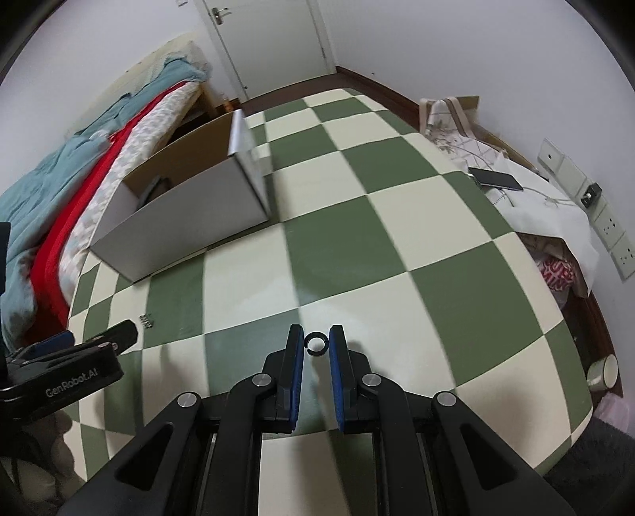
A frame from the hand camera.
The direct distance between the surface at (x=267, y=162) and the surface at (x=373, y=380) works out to 0.25 m.
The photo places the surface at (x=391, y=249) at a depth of 0.16 m.
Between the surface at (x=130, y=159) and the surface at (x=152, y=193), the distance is 0.57 m.
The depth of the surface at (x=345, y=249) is 0.17 m.
